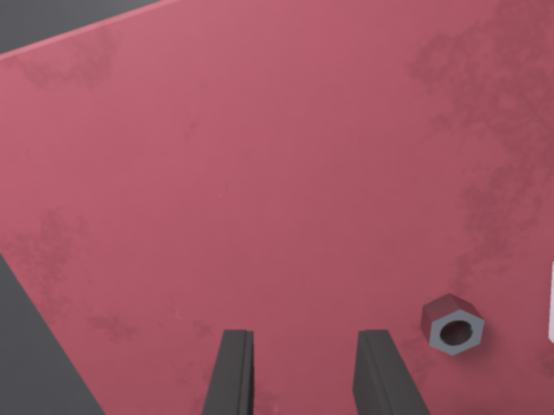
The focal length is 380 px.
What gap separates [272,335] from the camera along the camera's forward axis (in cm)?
20.9

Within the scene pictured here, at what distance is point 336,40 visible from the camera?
150 millimetres

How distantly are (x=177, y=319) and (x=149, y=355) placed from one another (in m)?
0.032

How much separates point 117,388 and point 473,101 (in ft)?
0.804

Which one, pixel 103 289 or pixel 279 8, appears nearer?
pixel 279 8

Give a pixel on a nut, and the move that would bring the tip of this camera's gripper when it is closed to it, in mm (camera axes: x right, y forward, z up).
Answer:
(455, 332), offset (86, 83, -19)

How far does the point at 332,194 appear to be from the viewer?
0.176 metres

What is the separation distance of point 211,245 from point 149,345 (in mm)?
76

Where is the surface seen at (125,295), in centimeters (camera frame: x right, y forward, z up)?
(-8.0, 19.9, -4.7)

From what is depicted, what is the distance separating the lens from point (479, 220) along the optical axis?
18.0cm

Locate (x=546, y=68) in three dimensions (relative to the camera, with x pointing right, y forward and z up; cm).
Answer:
(11.0, 15.3, 5.6)

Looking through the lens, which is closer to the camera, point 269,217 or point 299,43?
point 299,43

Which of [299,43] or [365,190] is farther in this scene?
[365,190]

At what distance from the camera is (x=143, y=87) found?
158 millimetres

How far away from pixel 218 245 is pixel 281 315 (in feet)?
0.173

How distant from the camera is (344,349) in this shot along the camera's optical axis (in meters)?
0.213

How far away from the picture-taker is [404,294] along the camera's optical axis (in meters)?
0.197

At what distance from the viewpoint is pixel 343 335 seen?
20.8 centimetres
